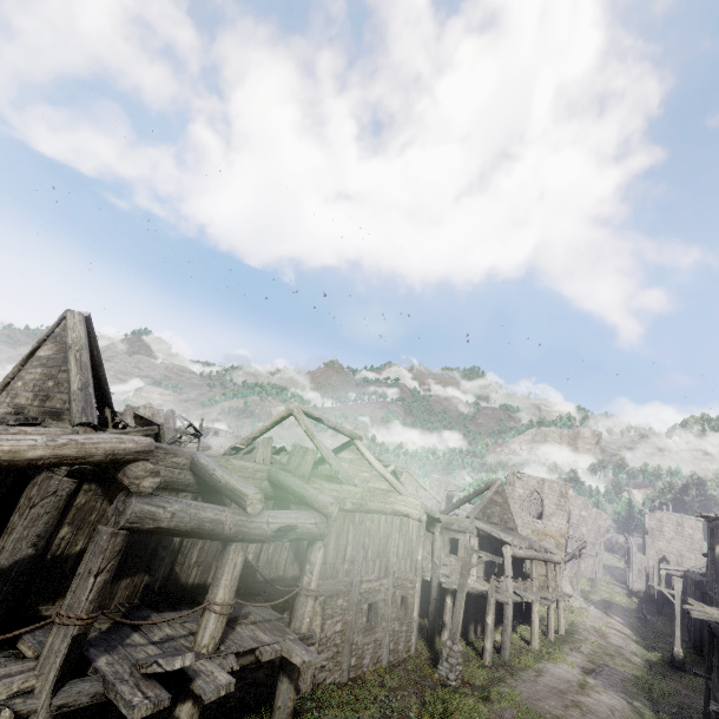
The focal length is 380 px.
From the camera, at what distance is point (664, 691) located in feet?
64.9

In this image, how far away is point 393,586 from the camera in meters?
14.9

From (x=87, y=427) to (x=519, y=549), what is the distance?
896 inches

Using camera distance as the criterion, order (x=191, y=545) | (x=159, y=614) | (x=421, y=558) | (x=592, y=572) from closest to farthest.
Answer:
1. (x=159, y=614)
2. (x=191, y=545)
3. (x=421, y=558)
4. (x=592, y=572)

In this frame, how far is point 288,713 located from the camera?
7.47 m

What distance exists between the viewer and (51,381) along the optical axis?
9.46 meters

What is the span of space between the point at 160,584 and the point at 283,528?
2.75m

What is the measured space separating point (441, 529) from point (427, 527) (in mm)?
5539

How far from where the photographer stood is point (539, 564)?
36.4 meters

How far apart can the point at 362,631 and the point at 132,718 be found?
403 inches

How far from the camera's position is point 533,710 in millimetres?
13087

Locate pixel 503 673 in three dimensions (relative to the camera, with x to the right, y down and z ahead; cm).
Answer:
(637, 1390, 1647)

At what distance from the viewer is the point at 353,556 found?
511 inches

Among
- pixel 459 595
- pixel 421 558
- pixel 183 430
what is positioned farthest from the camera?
pixel 421 558

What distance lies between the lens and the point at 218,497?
358 inches

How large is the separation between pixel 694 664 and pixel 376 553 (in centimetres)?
3152

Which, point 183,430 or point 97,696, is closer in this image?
point 97,696

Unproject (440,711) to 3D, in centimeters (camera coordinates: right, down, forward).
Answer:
(245, 1069, 1133)

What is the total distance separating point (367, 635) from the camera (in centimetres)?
1311

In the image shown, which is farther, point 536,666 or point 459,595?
point 536,666

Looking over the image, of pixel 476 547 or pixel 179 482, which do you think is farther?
pixel 476 547

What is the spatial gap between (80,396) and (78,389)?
11.1 inches

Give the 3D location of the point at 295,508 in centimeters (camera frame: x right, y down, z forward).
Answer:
(-188, 443, 1109)
